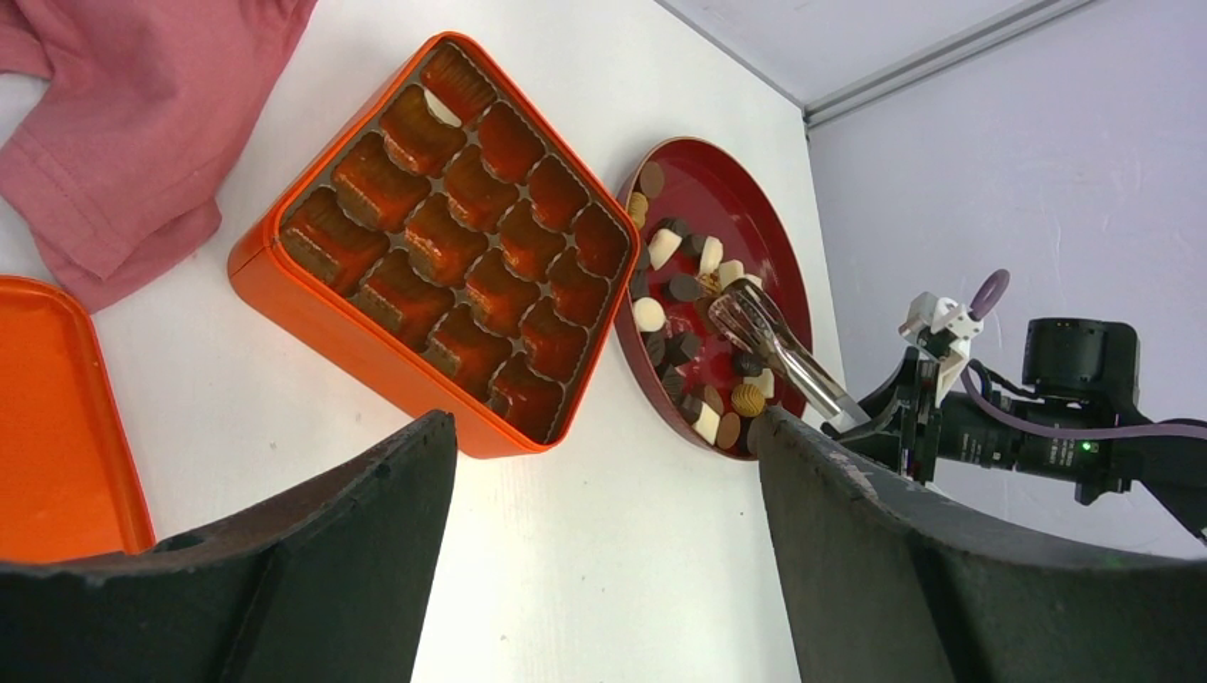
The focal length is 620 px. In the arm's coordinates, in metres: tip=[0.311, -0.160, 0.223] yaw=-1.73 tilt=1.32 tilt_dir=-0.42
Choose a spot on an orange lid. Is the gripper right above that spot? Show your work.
Orange lid: pixel (73, 508)
Going straight down, the gripper lands at: (292, 486)
Error right in the image ≈ -0.079 m
Error up in the image ≈ -0.013 m
Image right, in the arm's axes = (cos(yaw), sin(yaw)) = (cos(-1.73), sin(-1.73)) = (-0.159, -0.987)
Image up, in the arm's axes = (-sin(yaw), cos(yaw)) = (0.987, -0.159)
Move = error right * image right + error up * image up = -0.079 * (-0.159, -0.987) + (-0.013) * (0.987, -0.159) = (0.000, 0.080) m
Target = tip + move = (0.311, -0.160) + (0.000, 0.080) = (0.311, -0.080) m
Distance to move = sqrt(0.000^2 + 0.080^2) = 0.080 m
Lined up (within 0.02 m)? 0.080 >= 0.02, so no
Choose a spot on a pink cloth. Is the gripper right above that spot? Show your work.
Pink cloth: pixel (161, 67)
Going straight down, the gripper lands at: (292, 486)
Error right in the image ≈ -0.091 m
Error up in the image ≈ 0.153 m
Image right, in the arm's axes = (cos(yaw), sin(yaw)) = (cos(-1.73), sin(-1.73)) = (-0.159, -0.987)
Image up, in the arm's axes = (-sin(yaw), cos(yaw)) = (0.987, -0.159)
Move = error right * image right + error up * image up = -0.091 * (-0.159, -0.987) + 0.153 * (0.987, -0.159) = (0.165, 0.065) m
Target = tip + move = (0.311, -0.160) + (0.165, 0.065) = (0.476, -0.095) m
Distance to move = sqrt(0.165^2 + 0.065^2) = 0.177 m
Lined up (within 0.02 m)? 0.177 >= 0.02, so no
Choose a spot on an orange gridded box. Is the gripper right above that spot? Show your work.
Orange gridded box: pixel (437, 256)
Going straight down, the gripper lands at: (292, 486)
Error right in the image ≈ 0.044 m
Error up in the image ≈ 0.124 m
Image right, in the arm's axes = (cos(yaw), sin(yaw)) = (cos(-1.73), sin(-1.73)) = (-0.159, -0.987)
Image up, in the arm's axes = (-sin(yaw), cos(yaw)) = (0.987, -0.159)
Move = error right * image right + error up * image up = 0.044 * (-0.159, -0.987) + 0.124 * (0.987, -0.159) = (0.115, -0.063) m
Target = tip + move = (0.311, -0.160) + (0.115, -0.063) = (0.426, -0.223) m
Distance to move = sqrt(0.115^2 + (-0.063)^2) = 0.131 m
Lined up (within 0.02 m)? 0.131 >= 0.02, so no
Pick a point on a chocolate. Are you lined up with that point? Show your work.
Chocolate: pixel (681, 288)
Going straight down, the gripper lands at: (292, 486)
Error right in the image ≈ 0.280 m
Error up in the image ≈ 0.183 m
Image right, in the arm's axes = (cos(yaw), sin(yaw)) = (cos(-1.73), sin(-1.73)) = (-0.159, -0.987)
Image up, in the arm's axes = (-sin(yaw), cos(yaw)) = (0.987, -0.159)
Move = error right * image right + error up * image up = 0.280 * (-0.159, -0.987) + 0.183 * (0.987, -0.159) = (0.136, -0.305) m
Target = tip + move = (0.311, -0.160) + (0.136, -0.305) = (0.447, -0.465) m
Distance to move = sqrt(0.136^2 + (-0.305)^2) = 0.334 m
Lined up (within 0.02 m)? 0.334 >= 0.02, so no
